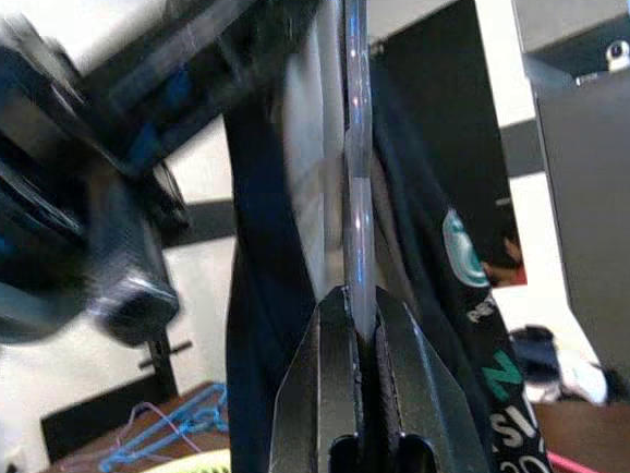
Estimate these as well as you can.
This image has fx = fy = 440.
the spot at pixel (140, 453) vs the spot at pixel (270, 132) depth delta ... 661 mm
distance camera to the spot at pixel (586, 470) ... 496 mm
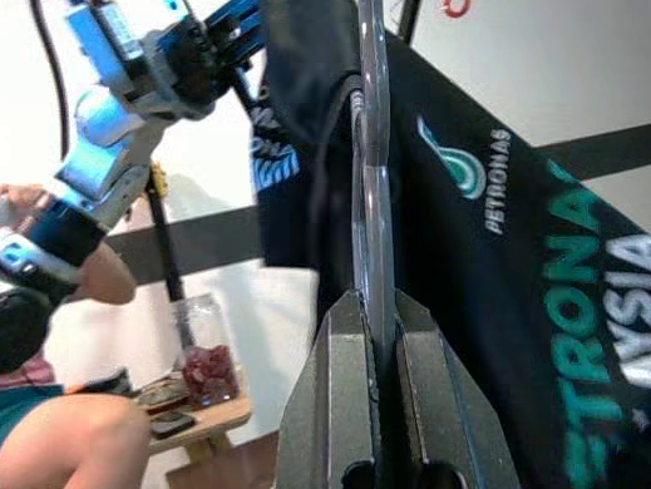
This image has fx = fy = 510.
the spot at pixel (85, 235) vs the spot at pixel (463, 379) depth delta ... 299 mm
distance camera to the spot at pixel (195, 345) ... 1037 mm
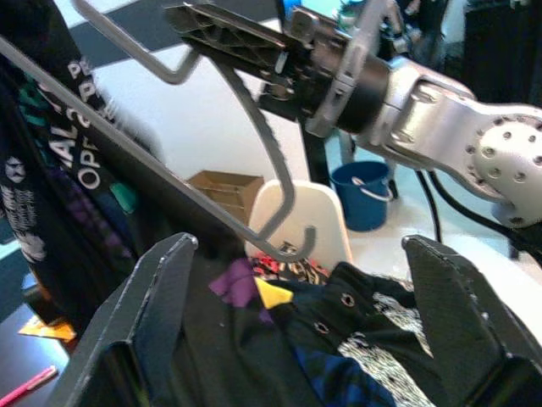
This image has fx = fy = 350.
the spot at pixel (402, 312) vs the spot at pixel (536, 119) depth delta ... 175 mm
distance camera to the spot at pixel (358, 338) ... 341 mm
